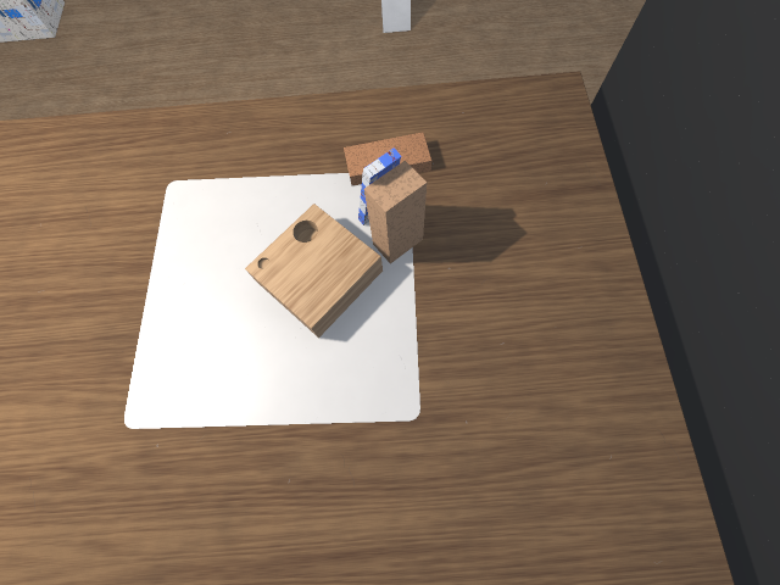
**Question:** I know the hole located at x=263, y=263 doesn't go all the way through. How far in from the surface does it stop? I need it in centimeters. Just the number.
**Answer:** 0.6

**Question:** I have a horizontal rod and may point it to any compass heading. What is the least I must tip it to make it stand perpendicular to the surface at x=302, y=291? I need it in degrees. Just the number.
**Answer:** 90

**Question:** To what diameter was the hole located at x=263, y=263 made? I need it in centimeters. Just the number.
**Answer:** 1.7

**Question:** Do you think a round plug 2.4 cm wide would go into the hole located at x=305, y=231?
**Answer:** Yes

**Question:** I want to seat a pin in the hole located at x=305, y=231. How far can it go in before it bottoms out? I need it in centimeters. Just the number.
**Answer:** 2.6

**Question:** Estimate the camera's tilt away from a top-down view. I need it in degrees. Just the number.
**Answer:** 21

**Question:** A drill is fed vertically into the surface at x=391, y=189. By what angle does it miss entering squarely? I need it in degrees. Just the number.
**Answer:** 0

